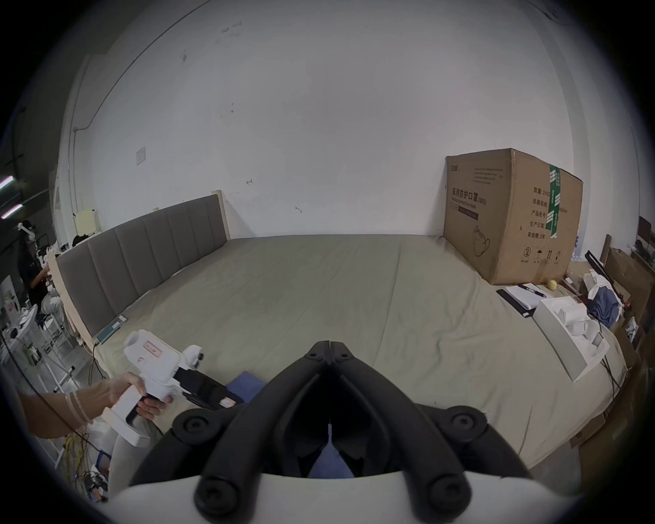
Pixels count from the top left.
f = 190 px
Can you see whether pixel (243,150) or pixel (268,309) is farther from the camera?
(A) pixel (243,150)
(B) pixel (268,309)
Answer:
(A)
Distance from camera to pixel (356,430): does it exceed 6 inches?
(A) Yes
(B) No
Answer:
(B)
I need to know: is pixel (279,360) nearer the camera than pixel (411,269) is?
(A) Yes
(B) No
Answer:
(A)
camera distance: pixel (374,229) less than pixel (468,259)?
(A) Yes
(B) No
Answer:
(B)
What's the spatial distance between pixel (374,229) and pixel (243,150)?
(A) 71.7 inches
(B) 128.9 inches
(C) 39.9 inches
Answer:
(C)
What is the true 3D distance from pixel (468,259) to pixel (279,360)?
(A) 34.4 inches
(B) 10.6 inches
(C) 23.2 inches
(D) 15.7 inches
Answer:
(A)
